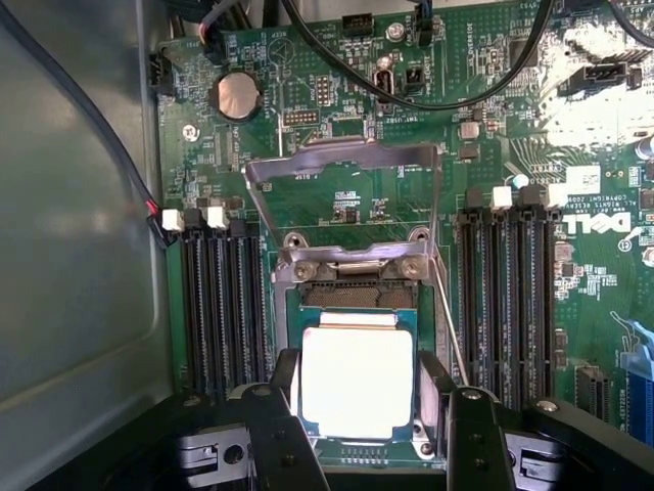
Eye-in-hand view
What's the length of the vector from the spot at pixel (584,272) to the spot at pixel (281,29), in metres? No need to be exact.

0.17

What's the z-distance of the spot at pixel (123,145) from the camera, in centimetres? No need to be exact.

16

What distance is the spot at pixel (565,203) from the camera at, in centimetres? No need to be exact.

15

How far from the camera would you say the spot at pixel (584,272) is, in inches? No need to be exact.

7

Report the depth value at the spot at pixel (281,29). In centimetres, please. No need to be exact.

18

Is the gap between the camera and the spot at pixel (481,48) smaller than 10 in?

yes

